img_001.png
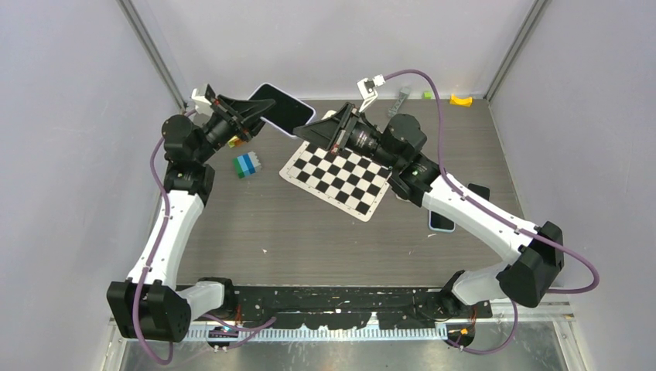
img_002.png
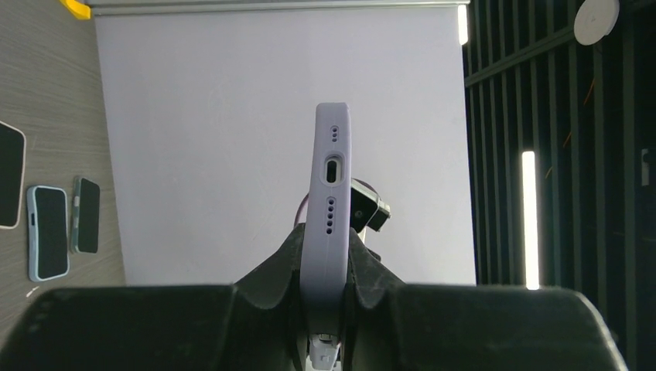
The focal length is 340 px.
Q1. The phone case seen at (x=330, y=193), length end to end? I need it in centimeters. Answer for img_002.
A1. 7.9cm.

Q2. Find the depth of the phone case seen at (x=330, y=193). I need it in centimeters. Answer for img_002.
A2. 10.1cm.

